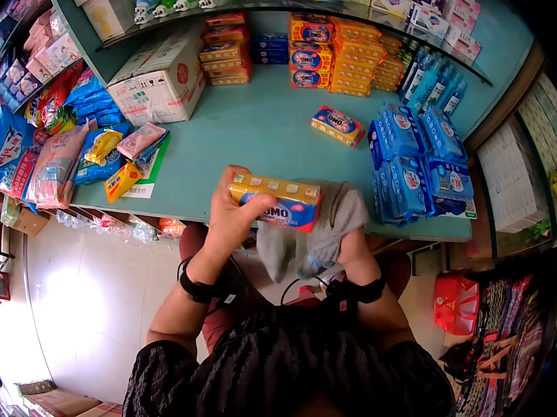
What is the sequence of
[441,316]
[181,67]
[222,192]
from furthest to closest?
[441,316]
[181,67]
[222,192]

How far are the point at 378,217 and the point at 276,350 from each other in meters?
0.306

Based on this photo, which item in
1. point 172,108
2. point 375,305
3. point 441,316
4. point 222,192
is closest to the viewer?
point 222,192

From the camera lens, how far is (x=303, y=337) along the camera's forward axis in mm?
266

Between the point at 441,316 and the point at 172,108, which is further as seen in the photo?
the point at 441,316

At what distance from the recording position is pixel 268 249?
408mm

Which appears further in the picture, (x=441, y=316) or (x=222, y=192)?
(x=441, y=316)

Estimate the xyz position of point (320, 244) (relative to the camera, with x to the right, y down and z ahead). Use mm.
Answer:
(62, 51, 304)

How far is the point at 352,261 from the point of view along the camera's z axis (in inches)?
11.90

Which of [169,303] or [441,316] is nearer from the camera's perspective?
[169,303]

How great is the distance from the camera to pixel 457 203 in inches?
13.19

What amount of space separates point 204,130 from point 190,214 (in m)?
0.213

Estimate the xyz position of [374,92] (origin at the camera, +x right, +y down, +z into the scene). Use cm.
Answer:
(31.9, -37.8, 57.4)

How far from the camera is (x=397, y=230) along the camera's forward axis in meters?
0.404

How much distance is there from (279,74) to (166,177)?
0.447 meters

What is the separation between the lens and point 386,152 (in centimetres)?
39.1

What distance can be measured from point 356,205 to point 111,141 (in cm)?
58.1

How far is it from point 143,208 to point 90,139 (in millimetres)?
323

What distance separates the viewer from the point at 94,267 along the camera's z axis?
1.174 m

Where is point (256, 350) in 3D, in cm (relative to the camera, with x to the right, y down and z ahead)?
(-2.4, 18.0, 22.6)

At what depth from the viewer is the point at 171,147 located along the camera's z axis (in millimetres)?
467

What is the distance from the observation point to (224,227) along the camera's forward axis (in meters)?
0.259

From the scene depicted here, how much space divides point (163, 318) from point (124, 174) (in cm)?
34.4
